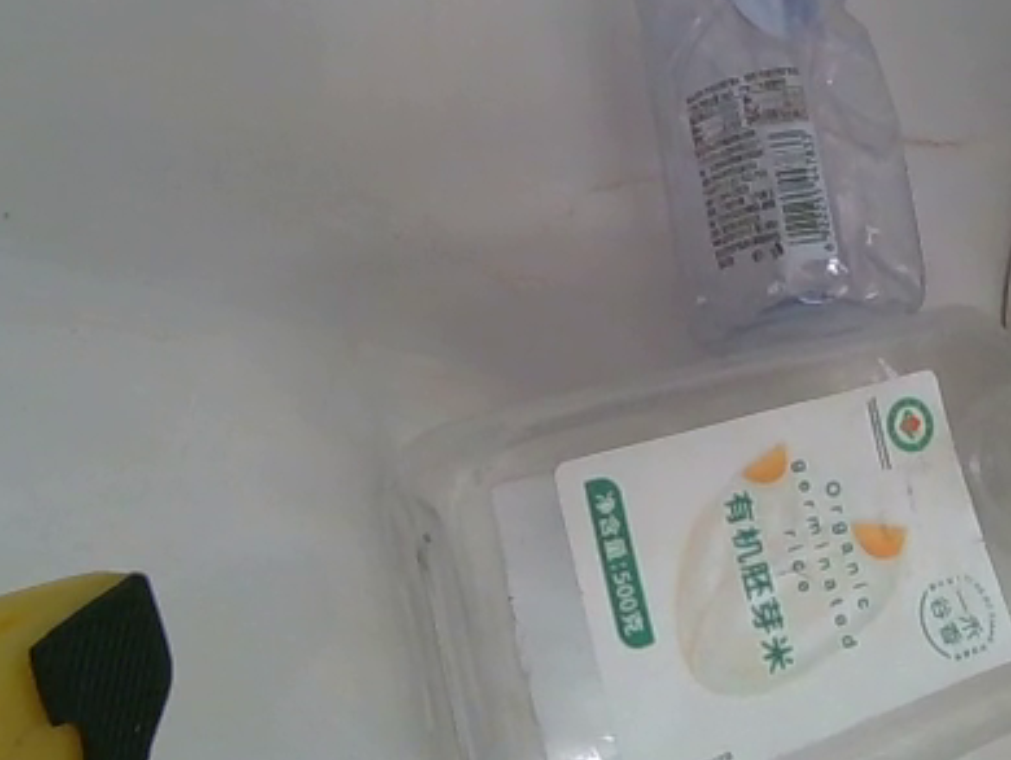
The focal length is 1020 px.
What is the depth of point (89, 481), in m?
0.20
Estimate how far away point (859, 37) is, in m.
0.25
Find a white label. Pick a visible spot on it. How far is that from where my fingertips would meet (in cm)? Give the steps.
Where the fingertips would meet: pixel (666, 621), depth ≈ 9.4 cm
White label: pixel (778, 582), depth ≈ 19.0 cm
Ahead = object depth - fingertip depth = 19.0 - 9.4 = 9.6 cm
Right of the fingertips ≈ 2.3 cm
Down from the fingertips ≈ 2.9 cm
Straight-line distance = √(ahead² + right² + down²) = √(9.6² + 2.3² + 2.9²) = 10.3 cm
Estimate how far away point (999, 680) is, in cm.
20.0
